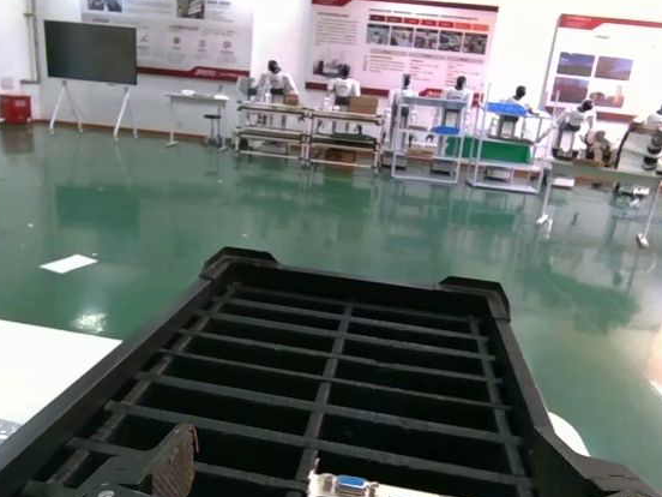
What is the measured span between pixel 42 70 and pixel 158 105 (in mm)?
1724

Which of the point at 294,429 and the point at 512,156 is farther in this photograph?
the point at 512,156

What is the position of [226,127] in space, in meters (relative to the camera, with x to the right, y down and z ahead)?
(-1.486, -1.709, 6.626)

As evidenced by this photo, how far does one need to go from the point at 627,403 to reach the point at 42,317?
2.581 m

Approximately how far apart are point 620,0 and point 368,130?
3.570 m

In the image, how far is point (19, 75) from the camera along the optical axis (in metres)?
6.538

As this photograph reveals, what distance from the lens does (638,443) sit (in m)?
1.755

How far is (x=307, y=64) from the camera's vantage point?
6498 millimetres

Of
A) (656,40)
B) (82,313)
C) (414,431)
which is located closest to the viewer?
(414,431)

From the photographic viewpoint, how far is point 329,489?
276 mm

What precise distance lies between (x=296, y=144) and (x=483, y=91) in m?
2.617

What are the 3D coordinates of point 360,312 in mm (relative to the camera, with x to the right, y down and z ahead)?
(33, 72, 533)

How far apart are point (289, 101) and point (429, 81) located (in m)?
1.949

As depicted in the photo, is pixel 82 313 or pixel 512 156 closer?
pixel 82 313

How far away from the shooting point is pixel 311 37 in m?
6.380

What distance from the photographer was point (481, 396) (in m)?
0.402

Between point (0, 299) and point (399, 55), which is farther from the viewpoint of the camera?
point (399, 55)

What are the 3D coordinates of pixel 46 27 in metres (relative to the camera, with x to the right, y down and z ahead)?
(-3.911, -3.039, 6.337)

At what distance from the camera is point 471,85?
6268mm

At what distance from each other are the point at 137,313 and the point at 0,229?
1.572m

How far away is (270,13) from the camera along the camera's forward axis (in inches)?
248.91

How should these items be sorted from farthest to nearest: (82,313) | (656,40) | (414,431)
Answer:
(656,40)
(82,313)
(414,431)

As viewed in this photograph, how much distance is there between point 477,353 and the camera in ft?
1.473
